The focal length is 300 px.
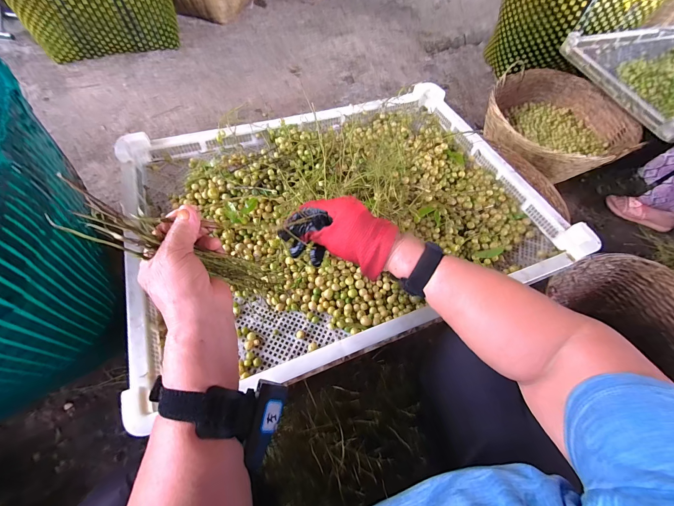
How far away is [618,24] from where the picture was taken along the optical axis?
1307mm

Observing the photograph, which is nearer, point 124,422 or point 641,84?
point 124,422

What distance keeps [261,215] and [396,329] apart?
1.124ft

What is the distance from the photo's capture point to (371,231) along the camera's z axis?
1.126 feet

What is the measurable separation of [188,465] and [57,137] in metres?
1.47

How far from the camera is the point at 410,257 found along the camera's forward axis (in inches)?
13.34

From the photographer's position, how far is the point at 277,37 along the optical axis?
5.602 feet

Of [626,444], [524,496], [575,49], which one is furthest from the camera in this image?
[575,49]

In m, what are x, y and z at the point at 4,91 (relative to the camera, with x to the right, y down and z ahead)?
(-0.622, -0.302, 0.552)

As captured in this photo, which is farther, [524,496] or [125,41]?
[125,41]

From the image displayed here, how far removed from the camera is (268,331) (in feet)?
1.59

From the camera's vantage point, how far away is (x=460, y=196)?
64.3cm

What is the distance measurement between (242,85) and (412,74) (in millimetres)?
903

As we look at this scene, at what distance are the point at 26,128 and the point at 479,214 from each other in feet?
2.99

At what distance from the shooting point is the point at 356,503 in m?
0.43

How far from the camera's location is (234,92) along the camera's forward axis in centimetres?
140.7

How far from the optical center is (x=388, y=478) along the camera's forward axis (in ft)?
1.53

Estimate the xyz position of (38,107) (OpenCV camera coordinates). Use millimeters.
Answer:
(-1236, -601, 1223)

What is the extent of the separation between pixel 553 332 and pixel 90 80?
1.97 meters

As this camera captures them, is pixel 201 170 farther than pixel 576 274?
No

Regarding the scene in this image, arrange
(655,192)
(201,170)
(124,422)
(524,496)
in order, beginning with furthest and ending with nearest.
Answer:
(655,192)
(201,170)
(124,422)
(524,496)

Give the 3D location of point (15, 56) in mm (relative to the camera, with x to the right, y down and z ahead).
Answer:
(-1579, -960, 1450)

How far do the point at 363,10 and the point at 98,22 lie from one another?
1572 mm
